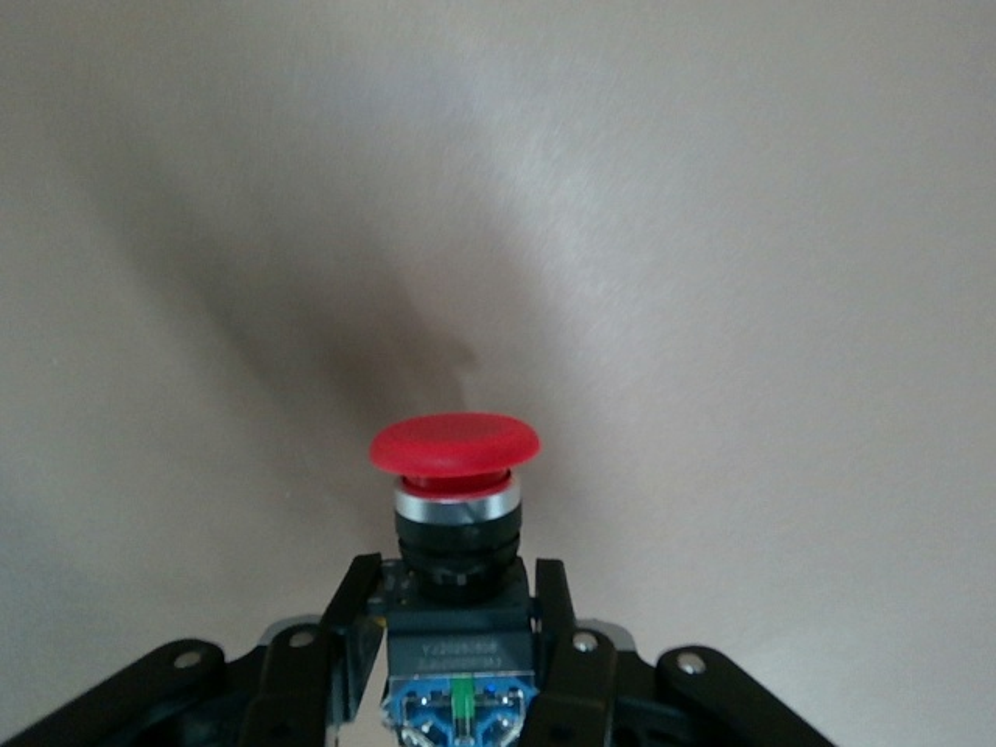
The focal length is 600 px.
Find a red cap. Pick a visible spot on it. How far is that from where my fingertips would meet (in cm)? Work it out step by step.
Where the fingertips would meet: pixel (462, 595), depth ~ 16.4 cm
Red cap: pixel (444, 455), depth ~ 13.0 cm
Ahead = object depth - fingertip depth = 13.0 - 16.4 = -3.4 cm
Right of the fingertips ~ -0.2 cm
Down from the fingertips ~ -4.3 cm
Total distance = sqrt(ahead**2 + right**2 + down**2) = sqrt((-3.4)**2 + (-0.2)**2 + (-4.3)**2) = 5.5 cm
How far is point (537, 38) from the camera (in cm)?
17.8
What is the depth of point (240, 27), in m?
0.174
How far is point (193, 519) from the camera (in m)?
0.205
